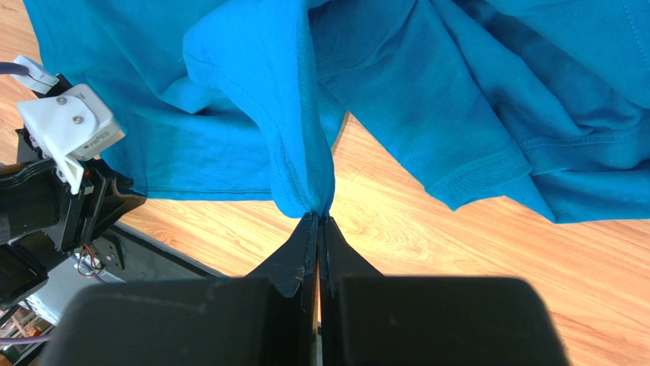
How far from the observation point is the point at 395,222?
10.67 inches

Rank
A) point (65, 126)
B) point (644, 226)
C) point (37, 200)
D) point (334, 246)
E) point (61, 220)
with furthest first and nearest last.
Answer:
point (61, 220)
point (37, 200)
point (65, 126)
point (644, 226)
point (334, 246)

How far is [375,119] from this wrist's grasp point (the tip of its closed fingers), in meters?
0.100

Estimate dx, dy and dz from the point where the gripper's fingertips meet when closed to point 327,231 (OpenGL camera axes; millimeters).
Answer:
(3, -1, 32)

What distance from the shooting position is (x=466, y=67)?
181 mm

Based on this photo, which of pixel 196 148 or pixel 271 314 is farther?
pixel 196 148

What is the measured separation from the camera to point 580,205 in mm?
187

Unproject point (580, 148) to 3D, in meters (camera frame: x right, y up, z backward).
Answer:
(0.143, 0.018, -0.178)

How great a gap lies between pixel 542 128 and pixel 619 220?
0.282ft

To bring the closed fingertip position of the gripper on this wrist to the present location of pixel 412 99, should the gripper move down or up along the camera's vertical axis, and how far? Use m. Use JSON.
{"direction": "up", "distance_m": 0.068}

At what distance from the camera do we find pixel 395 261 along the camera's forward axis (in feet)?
0.964

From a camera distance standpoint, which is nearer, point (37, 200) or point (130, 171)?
point (37, 200)

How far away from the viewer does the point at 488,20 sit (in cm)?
17.3

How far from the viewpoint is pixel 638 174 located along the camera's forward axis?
17.1cm

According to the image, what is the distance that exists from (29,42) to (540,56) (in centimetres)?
44.2

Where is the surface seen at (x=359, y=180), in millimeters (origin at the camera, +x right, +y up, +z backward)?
(31, 1, -262)

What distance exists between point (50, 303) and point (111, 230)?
499mm

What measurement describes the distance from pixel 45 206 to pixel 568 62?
0.370m

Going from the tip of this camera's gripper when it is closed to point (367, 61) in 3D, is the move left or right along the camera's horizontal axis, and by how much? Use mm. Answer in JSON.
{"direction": "right", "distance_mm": 29}

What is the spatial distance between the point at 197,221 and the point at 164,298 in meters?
0.370

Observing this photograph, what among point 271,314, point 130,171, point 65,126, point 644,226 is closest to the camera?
point 271,314

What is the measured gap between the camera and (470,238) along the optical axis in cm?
25.1

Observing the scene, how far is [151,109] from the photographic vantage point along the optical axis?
30.6cm

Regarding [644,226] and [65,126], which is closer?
[644,226]

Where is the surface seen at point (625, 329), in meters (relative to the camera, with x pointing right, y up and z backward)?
(0.226, -0.109, -0.241)

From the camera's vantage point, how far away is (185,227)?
1.297 ft

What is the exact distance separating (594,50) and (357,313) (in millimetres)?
186
